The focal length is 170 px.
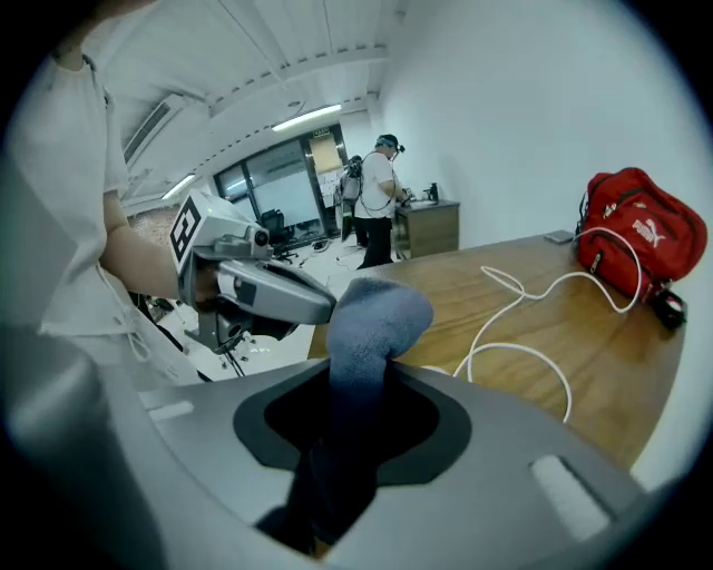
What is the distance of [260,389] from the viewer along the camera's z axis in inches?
2.26

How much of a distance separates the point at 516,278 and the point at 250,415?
1.571ft

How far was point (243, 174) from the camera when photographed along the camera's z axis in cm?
332.9

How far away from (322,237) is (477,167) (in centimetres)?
359.4

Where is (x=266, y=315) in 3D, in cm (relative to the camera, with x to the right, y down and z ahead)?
(-7.3, 2.8, 12.4)

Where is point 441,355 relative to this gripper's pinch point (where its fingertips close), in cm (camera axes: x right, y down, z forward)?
(12.6, 5.4, 11.0)

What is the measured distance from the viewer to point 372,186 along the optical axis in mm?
1364

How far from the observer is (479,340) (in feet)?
0.71

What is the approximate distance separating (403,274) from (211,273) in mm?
407

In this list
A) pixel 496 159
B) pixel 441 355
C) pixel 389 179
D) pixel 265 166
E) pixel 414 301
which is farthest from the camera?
pixel 265 166

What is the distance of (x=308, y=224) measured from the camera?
13.045 feet

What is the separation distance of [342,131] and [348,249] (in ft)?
8.44

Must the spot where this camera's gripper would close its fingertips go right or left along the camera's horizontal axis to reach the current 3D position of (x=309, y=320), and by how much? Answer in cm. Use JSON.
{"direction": "left", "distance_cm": 3.1}

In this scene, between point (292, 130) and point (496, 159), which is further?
point (292, 130)

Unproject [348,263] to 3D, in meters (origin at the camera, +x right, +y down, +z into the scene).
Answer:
(-0.164, -0.285, 2.689)

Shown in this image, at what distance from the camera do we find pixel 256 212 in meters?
3.74

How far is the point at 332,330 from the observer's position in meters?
0.10

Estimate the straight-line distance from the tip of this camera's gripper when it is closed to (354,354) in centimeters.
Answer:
2.7

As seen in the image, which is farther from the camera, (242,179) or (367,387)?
(242,179)

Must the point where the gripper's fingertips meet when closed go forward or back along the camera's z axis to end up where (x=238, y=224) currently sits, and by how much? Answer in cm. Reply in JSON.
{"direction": "forward", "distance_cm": 4.1}

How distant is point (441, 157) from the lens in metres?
1.25

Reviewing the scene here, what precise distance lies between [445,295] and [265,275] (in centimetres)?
32.6

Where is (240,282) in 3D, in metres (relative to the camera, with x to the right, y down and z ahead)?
(-0.094, 0.001, 0.118)

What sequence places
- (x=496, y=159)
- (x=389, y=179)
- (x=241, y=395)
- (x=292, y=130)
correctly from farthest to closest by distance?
(x=292, y=130), (x=389, y=179), (x=496, y=159), (x=241, y=395)

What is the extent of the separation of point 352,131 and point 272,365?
4196 mm

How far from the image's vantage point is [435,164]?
140.9 centimetres

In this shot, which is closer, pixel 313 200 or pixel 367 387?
pixel 367 387
